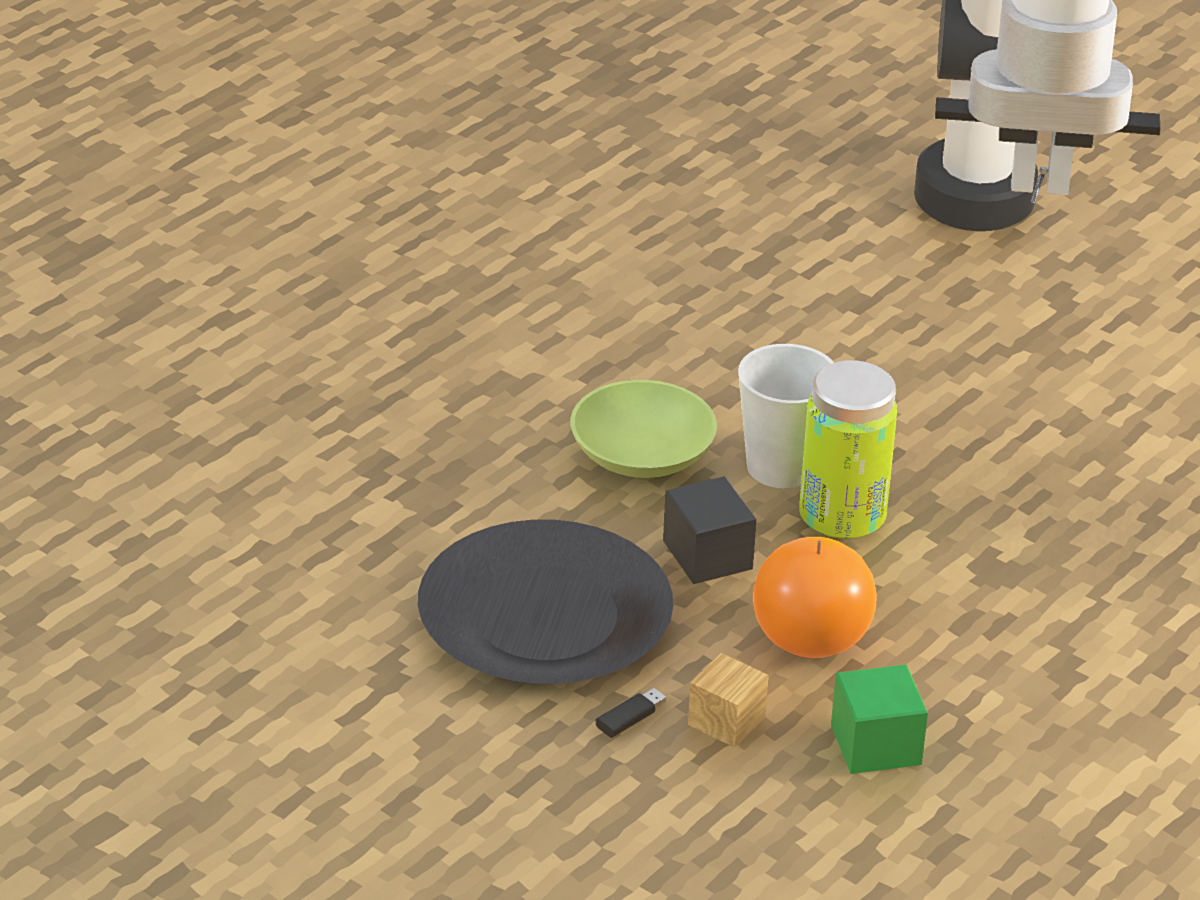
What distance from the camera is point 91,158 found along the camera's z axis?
270.6 centimetres

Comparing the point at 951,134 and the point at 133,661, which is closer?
the point at 133,661

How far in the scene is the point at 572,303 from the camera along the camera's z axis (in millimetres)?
2561

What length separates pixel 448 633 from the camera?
7.307ft

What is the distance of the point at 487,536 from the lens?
2.31 metres

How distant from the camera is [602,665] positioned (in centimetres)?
220.5

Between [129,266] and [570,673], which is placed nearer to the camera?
[570,673]

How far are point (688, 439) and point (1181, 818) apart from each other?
48.8cm

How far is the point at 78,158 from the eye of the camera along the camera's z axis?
2.71 metres

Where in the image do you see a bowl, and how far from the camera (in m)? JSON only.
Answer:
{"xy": [643, 427], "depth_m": 2.431}

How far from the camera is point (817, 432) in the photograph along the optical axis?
2.29 meters

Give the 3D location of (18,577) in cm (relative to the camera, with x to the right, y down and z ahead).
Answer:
(-39.8, 8.7, 228.2)

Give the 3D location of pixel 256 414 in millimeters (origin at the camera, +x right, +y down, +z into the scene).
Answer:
(-251, -26, 2437)

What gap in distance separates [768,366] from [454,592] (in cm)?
29.5

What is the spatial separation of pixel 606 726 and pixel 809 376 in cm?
35.1

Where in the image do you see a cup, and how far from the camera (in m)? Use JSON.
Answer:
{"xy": [777, 410], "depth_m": 2.332}

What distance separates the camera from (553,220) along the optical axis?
265.3cm

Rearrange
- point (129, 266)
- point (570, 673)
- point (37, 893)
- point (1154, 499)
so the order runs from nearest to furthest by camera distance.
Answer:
1. point (37, 893)
2. point (570, 673)
3. point (1154, 499)
4. point (129, 266)

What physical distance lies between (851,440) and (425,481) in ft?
1.03
